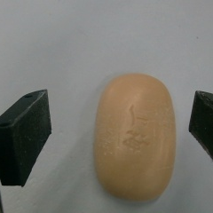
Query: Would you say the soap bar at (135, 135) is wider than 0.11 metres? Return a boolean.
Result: False
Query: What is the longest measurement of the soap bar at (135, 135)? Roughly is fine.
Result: Around 0.09 metres.
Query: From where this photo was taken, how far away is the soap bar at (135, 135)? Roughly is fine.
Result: Around 0.13 metres.
